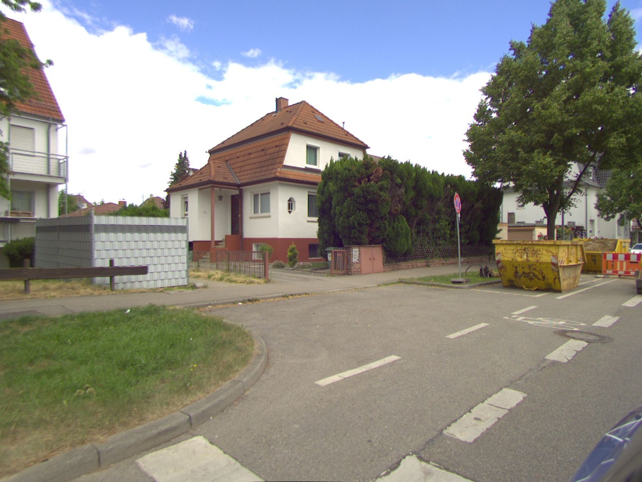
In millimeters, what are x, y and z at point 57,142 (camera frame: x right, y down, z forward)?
(-12409, -4436, 18001)

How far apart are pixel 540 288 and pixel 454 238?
31.4ft

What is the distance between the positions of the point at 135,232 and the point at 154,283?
1360 millimetres

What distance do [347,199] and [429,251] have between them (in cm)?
594

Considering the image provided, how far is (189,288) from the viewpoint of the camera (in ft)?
33.0

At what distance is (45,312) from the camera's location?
6.40 metres

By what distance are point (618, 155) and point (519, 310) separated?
50.4 feet

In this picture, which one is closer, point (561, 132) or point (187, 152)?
point (561, 132)

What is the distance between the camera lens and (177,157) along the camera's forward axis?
5338 centimetres

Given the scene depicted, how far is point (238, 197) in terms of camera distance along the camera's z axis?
2303 centimetres

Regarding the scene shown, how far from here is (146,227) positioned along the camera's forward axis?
33.3 ft

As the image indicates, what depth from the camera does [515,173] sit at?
785 inches

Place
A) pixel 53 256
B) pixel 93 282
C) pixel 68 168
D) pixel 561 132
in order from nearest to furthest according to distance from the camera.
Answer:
pixel 93 282 < pixel 53 256 < pixel 68 168 < pixel 561 132

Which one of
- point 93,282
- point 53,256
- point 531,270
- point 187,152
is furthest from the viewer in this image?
point 187,152

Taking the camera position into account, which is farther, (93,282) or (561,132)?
(561,132)

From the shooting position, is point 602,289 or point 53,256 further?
point 602,289

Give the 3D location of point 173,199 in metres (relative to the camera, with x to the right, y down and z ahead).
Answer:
(-9.08, -2.43, 23.99)

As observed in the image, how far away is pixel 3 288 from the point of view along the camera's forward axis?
319 inches

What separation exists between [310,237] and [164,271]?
39.0ft

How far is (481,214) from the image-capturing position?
22.7 metres

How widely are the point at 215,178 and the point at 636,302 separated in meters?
17.6

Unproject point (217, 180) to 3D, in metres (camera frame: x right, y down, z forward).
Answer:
(-5.51, -3.11, 20.92)

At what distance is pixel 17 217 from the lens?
1564cm
